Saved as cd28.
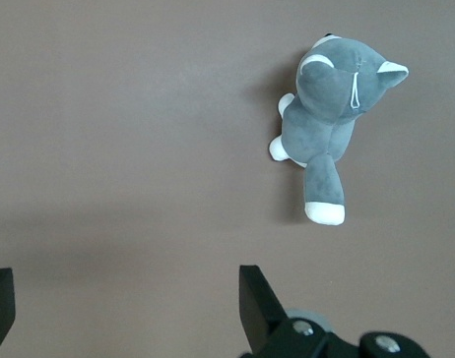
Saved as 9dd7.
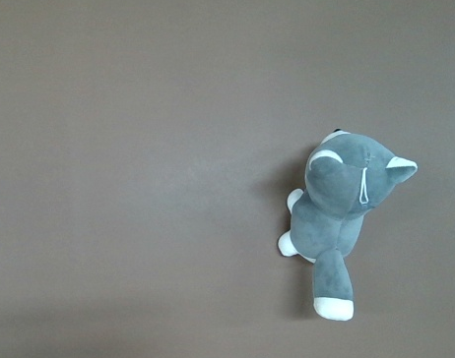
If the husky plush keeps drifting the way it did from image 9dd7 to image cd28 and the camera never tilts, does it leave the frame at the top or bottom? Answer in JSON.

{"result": "top"}

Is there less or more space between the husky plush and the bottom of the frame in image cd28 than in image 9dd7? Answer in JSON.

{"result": "more"}

